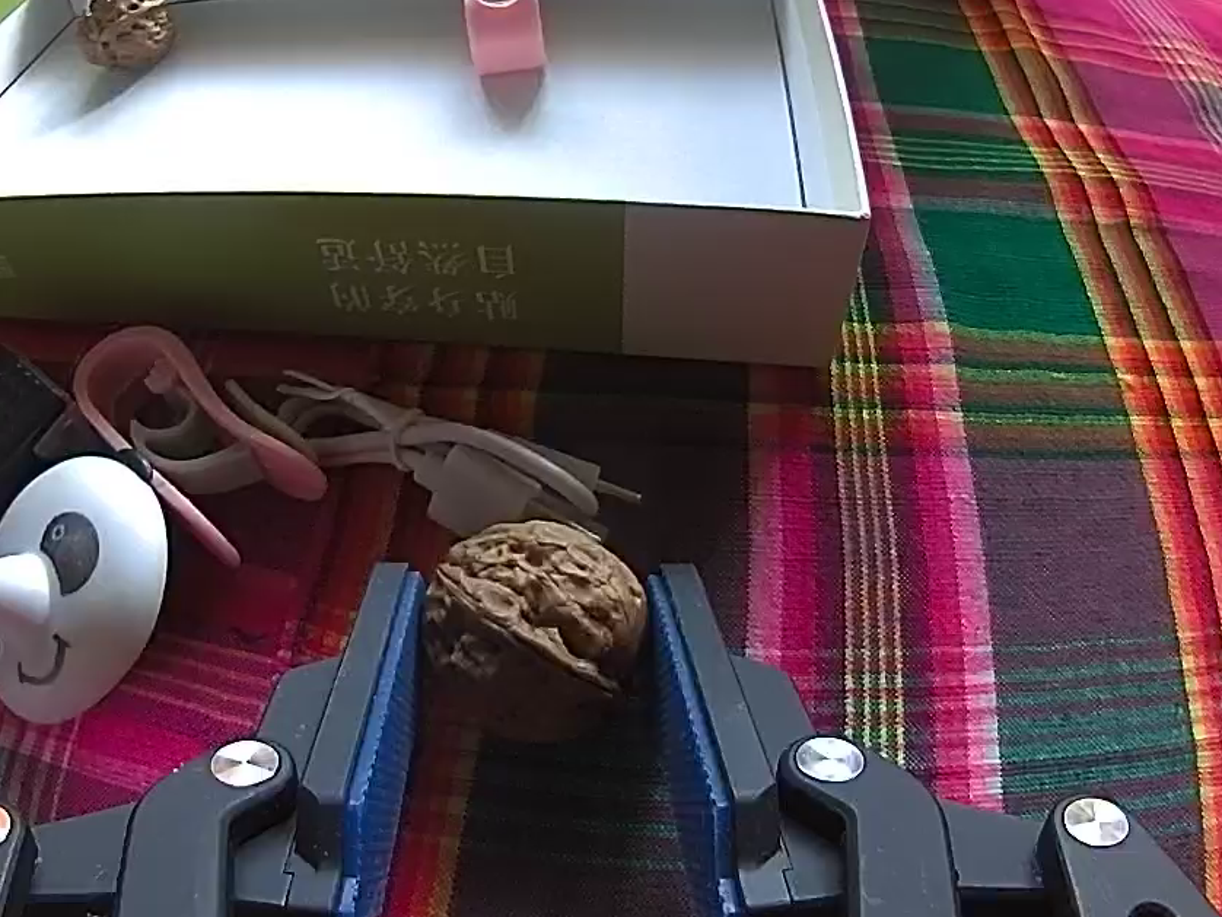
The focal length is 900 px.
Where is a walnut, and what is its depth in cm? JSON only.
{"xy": [534, 621], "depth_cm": 10.7}
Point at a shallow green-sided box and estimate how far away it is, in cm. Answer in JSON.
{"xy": [495, 193], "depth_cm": 13.2}
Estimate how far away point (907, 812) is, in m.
0.07
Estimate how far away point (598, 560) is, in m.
0.12
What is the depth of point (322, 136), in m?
0.21
